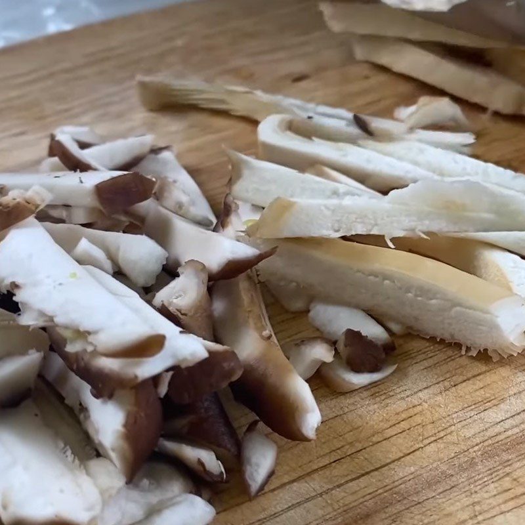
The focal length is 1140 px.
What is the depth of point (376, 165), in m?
0.227
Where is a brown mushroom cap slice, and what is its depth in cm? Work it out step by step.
Location: (262, 361)
Edge pixels: (223, 281), (300, 439)
Size in the image = sqrt((300 - 223)^2 + (439 - 281)^2) = 176 px
Actual size ≈ 2.9 cm
Distance = focal length * actual size / size in the image = 1140 * 2.9 / 176 = 18.8 cm
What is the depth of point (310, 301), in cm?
21.1
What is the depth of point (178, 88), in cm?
26.3
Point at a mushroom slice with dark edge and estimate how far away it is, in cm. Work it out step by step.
Location: (275, 105)
Edge pixels: (136, 81), (472, 142)
Size in the image = sqrt((472 - 136)^2 + (142 - 81)^2) = 341 px
Actual size ≈ 7.7 cm
Distance = focal length * actual size / size in the image = 1140 * 7.7 / 341 = 25.7 cm
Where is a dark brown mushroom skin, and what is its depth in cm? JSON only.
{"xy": [361, 352], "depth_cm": 19.4}
